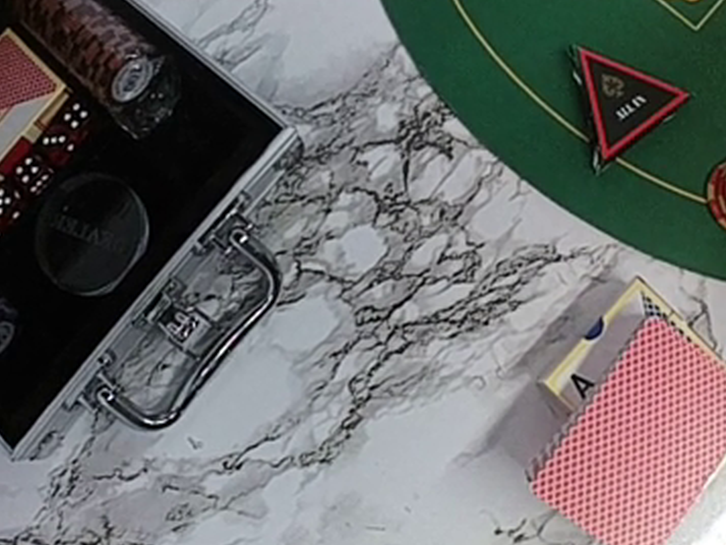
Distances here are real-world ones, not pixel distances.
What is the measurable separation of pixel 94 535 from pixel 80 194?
0.17 m

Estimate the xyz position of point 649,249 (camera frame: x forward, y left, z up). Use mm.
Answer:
(310, -138, 11)

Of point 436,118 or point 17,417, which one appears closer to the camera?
point 17,417

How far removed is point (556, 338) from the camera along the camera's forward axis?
0.31 metres

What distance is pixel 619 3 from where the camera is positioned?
336 millimetres

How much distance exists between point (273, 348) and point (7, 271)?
14.5cm

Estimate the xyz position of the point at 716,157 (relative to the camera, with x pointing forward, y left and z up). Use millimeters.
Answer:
(315, -180, 58)

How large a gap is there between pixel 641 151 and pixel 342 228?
0.504ft

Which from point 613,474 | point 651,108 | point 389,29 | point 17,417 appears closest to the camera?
point 613,474

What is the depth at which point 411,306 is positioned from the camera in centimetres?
31.6

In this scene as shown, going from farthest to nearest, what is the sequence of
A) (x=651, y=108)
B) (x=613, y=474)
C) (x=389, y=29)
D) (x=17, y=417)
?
(x=389, y=29) → (x=651, y=108) → (x=17, y=417) → (x=613, y=474)

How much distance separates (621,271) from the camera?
0.31 metres

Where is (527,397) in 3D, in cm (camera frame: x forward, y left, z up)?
(30.4, -7.5, -5.7)

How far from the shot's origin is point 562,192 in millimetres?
319

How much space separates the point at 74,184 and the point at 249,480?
17.1cm

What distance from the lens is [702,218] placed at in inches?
12.20

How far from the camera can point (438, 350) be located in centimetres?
31.2

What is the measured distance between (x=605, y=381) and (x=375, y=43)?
0.20 meters

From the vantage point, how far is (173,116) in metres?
0.33

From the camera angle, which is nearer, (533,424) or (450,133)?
(533,424)

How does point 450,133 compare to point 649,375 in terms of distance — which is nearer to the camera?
point 649,375

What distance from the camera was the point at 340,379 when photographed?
313mm

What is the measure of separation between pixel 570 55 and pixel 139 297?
0.24 meters
